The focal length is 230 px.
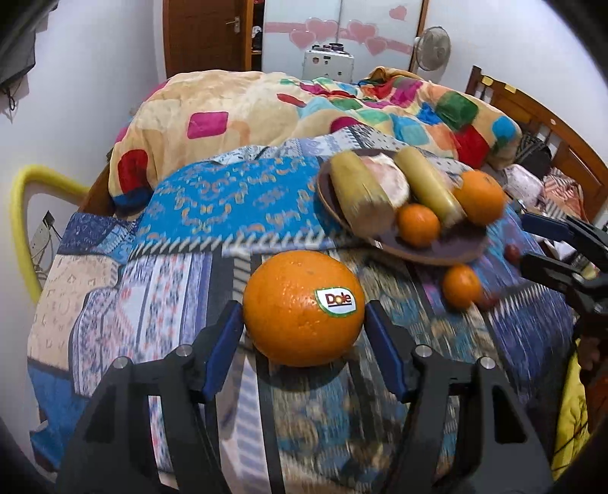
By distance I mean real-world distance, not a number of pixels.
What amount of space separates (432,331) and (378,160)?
19.8 centimetres

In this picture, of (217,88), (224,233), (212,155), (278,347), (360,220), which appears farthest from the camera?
(217,88)

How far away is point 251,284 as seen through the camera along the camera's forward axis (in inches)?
4.41

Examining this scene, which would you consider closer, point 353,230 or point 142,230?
point 353,230

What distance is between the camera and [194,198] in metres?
0.226

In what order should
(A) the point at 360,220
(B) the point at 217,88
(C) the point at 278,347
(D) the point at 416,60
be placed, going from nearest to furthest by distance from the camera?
1. (C) the point at 278,347
2. (A) the point at 360,220
3. (B) the point at 217,88
4. (D) the point at 416,60

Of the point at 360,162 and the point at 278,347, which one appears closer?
the point at 278,347

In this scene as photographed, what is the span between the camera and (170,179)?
265 millimetres

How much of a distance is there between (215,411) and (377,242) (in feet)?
0.520

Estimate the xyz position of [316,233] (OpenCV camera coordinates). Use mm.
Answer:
(10, -10, 203)

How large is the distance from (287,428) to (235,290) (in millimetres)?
100

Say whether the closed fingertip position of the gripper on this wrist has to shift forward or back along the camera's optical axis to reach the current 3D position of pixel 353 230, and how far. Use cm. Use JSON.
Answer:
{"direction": "forward", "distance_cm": 3.8}

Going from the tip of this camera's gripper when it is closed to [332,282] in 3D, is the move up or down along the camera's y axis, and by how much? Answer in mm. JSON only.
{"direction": "up", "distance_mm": 18}

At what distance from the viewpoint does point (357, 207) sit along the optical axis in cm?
15.8

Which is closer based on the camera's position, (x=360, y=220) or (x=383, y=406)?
(x=383, y=406)

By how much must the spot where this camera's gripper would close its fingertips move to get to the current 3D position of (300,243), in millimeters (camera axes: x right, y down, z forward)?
(-4, -36, 64)

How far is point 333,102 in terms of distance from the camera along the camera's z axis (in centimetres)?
61.3

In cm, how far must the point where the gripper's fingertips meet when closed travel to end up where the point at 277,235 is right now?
8.4

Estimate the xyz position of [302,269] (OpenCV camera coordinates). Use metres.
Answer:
(-0.001, 0.011, 0.108)

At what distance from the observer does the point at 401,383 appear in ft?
0.202

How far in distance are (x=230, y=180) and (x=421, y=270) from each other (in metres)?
0.214

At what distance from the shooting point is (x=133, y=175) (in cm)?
42.5

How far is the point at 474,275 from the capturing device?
147 millimetres

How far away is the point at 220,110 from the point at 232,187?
34.3 centimetres

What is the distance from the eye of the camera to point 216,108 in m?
0.452

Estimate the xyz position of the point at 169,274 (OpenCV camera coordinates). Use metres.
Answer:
(-0.107, 0.024, 0.162)

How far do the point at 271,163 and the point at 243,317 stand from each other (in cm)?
20.5
